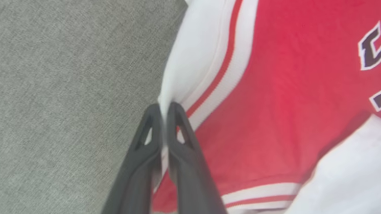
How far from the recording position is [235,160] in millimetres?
170

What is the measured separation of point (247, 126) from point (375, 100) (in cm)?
8.7

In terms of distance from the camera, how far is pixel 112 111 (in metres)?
0.168

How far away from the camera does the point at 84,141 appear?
172 millimetres

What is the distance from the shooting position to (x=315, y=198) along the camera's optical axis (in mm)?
174

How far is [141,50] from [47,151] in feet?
0.328

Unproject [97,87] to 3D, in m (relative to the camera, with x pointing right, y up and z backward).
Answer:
(-0.062, 0.013, -0.164)

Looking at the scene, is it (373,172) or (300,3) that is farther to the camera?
(373,172)

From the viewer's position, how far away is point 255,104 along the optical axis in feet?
0.533

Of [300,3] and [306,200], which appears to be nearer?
[300,3]

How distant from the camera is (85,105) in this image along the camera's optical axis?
16.7 cm

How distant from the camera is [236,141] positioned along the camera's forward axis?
16.8 centimetres

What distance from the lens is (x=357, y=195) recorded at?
17.7 cm

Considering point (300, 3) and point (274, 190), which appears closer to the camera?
point (300, 3)

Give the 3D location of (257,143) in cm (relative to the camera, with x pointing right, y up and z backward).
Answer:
(4.4, -2.4, -16.8)

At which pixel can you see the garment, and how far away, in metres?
[311,44], 0.156 metres

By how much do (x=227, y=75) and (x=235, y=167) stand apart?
6.2 cm

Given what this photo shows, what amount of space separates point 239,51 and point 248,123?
0.047m
